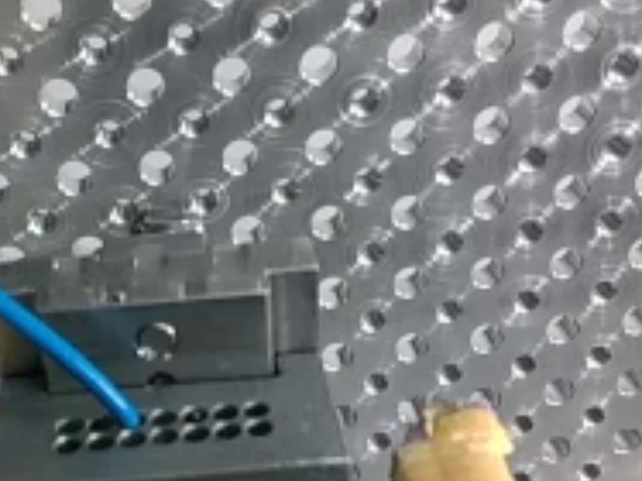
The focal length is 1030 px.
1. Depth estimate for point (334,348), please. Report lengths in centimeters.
27.8 cm
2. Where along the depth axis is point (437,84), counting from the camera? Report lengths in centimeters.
24.6 cm
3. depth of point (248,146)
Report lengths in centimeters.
24.5 cm
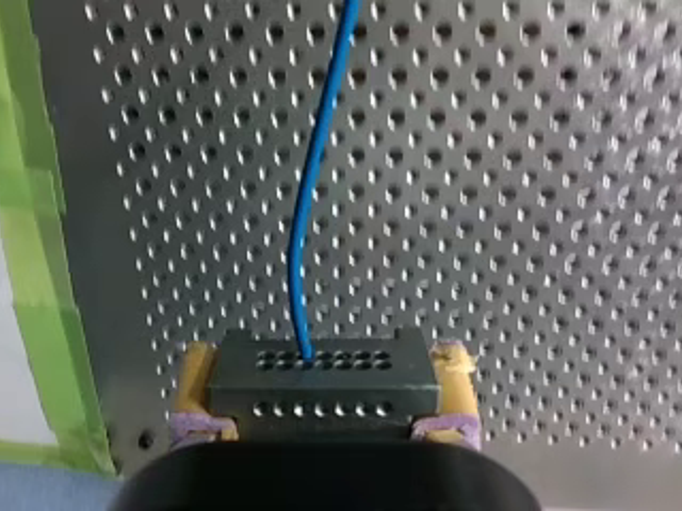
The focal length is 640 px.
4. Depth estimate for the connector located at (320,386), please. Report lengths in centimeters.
10.9 cm
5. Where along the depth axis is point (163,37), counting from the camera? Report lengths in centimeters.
31.6 cm
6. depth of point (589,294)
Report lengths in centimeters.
37.2 cm
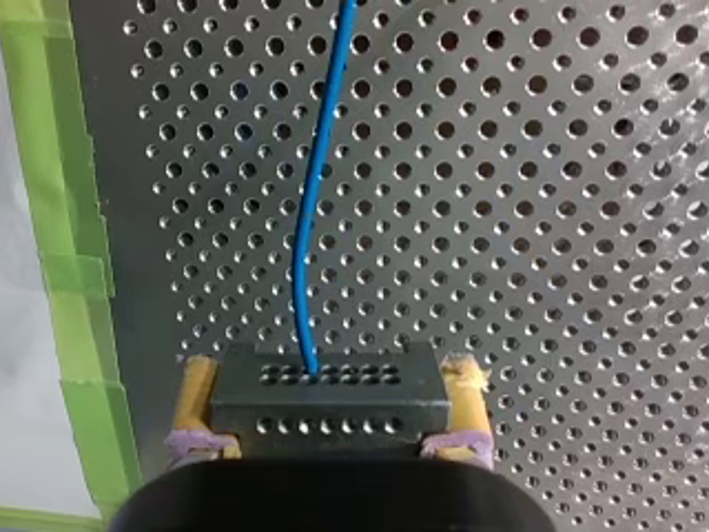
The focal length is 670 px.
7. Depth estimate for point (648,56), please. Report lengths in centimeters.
30.0 cm
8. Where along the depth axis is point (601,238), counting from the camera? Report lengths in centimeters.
33.9 cm
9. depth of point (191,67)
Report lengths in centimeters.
32.2 cm
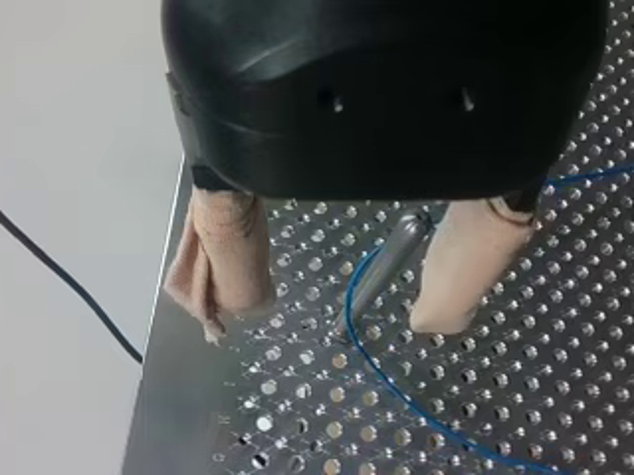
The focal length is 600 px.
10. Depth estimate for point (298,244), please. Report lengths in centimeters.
38.4 cm
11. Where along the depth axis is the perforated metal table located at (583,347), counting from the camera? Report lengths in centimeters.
38.5 cm
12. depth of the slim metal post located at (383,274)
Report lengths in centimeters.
26.7 cm
